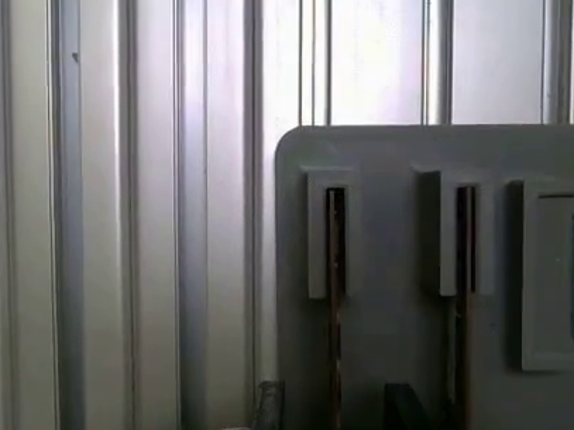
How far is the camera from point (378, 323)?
17.1 centimetres

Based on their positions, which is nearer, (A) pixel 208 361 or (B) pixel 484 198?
(B) pixel 484 198

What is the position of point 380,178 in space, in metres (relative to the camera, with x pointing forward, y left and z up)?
(0.170, -0.028, 0.011)

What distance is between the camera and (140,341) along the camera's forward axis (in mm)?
180

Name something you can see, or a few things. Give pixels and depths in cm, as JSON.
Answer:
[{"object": "grey plastic tray", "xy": [388, 160], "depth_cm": 17.0}, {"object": "ram", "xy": [333, 292], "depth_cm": 15.6}]

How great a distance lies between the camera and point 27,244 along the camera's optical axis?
0.586 feet

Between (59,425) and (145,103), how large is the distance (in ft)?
0.354

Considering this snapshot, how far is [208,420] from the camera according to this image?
180 mm

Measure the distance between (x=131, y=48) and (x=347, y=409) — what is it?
0.132 metres

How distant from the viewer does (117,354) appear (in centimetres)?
18.0

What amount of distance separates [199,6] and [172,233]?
0.072 meters

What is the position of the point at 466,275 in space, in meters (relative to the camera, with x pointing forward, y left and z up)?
(0.153, -0.050, -0.017)

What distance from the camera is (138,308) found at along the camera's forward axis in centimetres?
17.9

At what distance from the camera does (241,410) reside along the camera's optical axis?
0.180 m

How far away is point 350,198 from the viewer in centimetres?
15.1

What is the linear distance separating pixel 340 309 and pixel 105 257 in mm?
77
